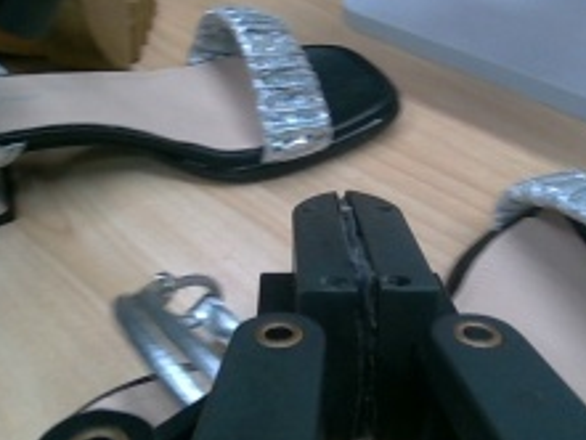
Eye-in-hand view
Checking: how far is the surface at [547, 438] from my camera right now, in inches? 2.1
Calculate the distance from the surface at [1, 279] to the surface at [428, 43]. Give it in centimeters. 24.2
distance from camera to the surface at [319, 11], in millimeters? 364
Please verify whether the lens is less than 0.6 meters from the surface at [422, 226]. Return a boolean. True
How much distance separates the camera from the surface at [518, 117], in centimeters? 28.2
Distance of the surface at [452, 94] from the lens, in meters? 0.298
